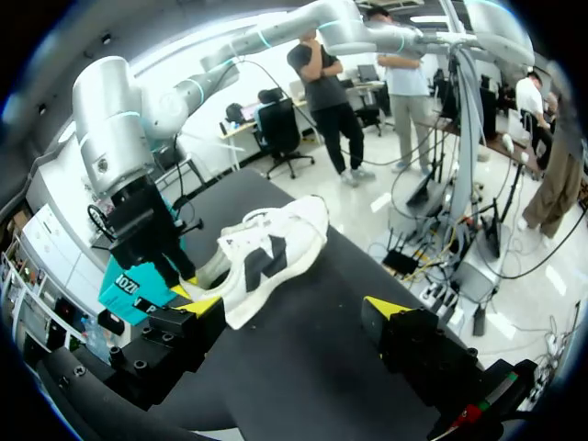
depth of the surface at <310, 171>
Reply in plain English.
The distance between the lens and the surface at <310, 171> is 2.33 metres.
I need to know if the surface at <378, 156> is closer than 1.2 metres to the camera.
no
Do you think the surface at <262, 230> or the surface at <414, 141> is closer to the camera? Reply in plain English.
Between the surface at <262, 230> and the surface at <414, 141>, the one more in the foreground is the surface at <262, 230>.
distance from the surface at <378, 156> to the surface at <212, 169>? Reply in plain English.
The surface at <378, 156> and the surface at <212, 169> sit about 2.55 metres from each other.
How far off is the surface at <206, 169> from whoever took this picture? Reply in plain English.
The surface at <206, 169> appears at a camera distance of 2.91 metres.
Length of the straight line joining the surface at <414, 141> and the surface at <262, 230>? Reply in plain English.
Measured in 3D, the distance from the surface at <414, 141> to the surface at <262, 230> is 2.87 metres.
Which one is farther, camera-wise: the surface at <212, 169> or the surface at <317, 322>? Reply in plain English.
Of the surface at <212, 169> and the surface at <317, 322>, the one with the larger depth is the surface at <212, 169>.
